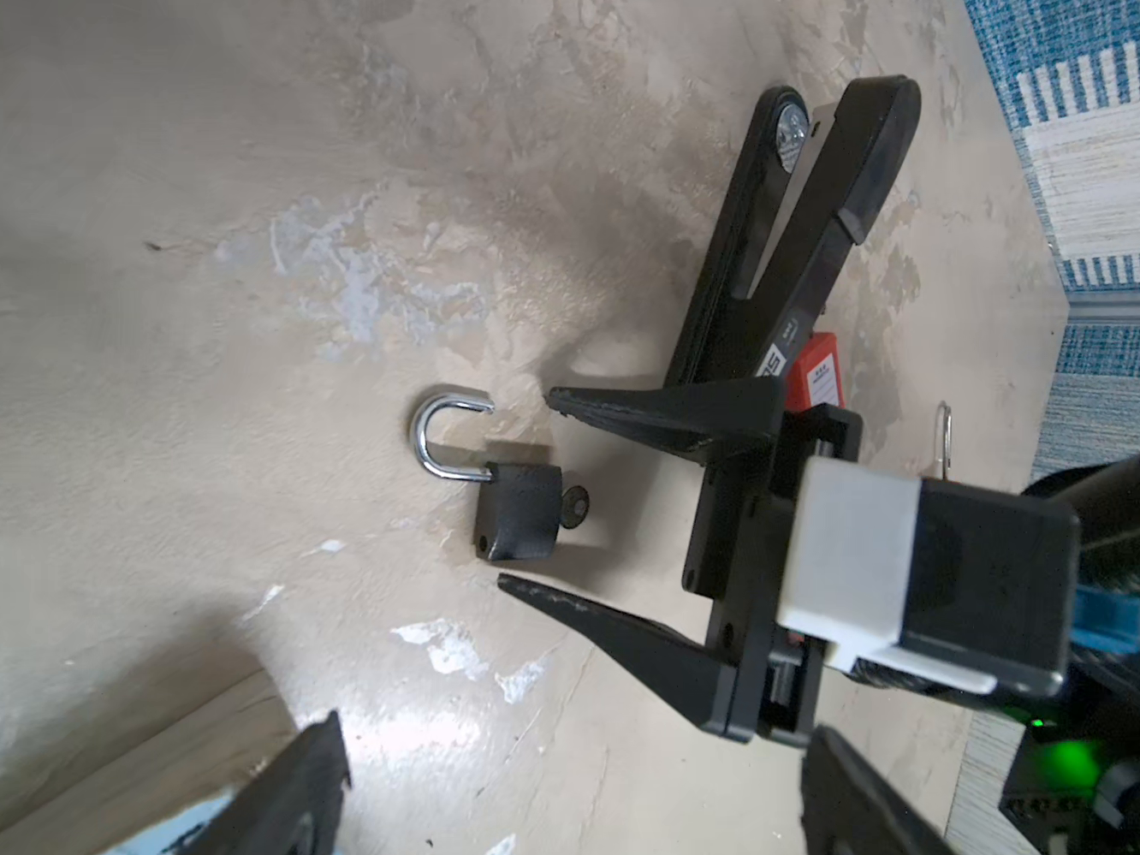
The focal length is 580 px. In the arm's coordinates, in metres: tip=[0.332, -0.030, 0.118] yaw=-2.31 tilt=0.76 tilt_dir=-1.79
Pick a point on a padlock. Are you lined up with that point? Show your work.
Padlock: at (523, 510)
Where the gripper would land if lowered straight down: (343, 577)
Error right in the image ~ 0.057 m
Error up in the image ~ 0.013 m
Image right, in the arm's axes = (cos(yaw), sin(yaw)) = (cos(-2.31), sin(-2.31)) = (-0.674, -0.739)
Image up, in the arm's axes = (-sin(yaw), cos(yaw)) = (0.739, -0.674)
Move = error right * image right + error up * image up = 0.057 * (-0.674, -0.739) + 0.013 * (0.739, -0.674) = (-0.029, -0.051) m
New position = tip + move = (0.332, -0.030) + (-0.029, -0.051) = (0.303, -0.081) m
Distance to move = sqrt((-0.029)**2 + (-0.051)**2) = 0.059 m
Lined up (within 0.02 m)? 0.059 >= 0.02, so no
